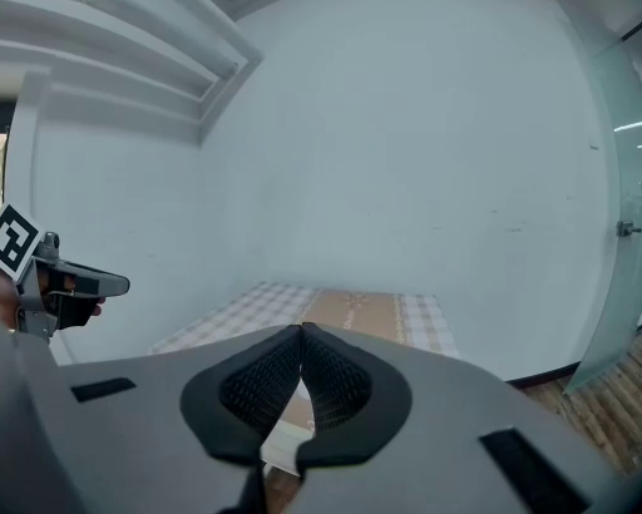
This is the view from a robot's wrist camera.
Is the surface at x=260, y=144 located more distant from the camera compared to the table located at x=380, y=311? yes
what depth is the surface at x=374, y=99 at about 63.4 cm
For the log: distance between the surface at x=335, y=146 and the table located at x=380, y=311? about 69.0 cm
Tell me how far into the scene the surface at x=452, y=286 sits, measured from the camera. about 76.2 cm
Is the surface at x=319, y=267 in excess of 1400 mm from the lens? no
